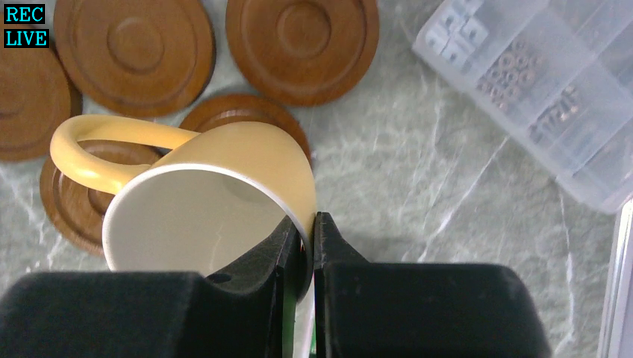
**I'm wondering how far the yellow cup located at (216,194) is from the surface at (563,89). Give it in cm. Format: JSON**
{"answer_cm": 24.5}

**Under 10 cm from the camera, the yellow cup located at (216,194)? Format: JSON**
{"answer": false}

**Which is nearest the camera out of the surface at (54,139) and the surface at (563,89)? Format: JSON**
{"answer": "surface at (54,139)"}

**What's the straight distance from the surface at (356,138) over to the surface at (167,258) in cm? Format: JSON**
{"answer_cm": 16.7}

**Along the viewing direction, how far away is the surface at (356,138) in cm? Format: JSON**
{"answer_cm": 26.4}

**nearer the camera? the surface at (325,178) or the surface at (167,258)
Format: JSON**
{"answer": "surface at (167,258)"}

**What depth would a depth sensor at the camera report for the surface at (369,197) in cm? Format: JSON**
{"answer_cm": 27.7}

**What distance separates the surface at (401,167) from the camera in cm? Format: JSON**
{"answer_cm": 27.2}

